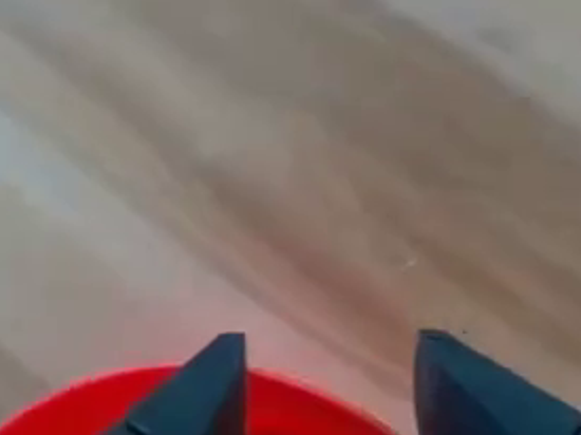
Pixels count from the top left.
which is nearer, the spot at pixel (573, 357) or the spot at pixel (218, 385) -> The spot at pixel (218, 385)
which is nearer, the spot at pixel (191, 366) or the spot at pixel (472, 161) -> The spot at pixel (191, 366)
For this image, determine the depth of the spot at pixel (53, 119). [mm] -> Approx. 152 mm
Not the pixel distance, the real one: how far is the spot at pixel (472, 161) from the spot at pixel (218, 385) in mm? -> Approx. 74 mm
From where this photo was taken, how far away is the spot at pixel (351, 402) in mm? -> Approx. 150 mm
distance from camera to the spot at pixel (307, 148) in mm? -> Approx. 142 mm
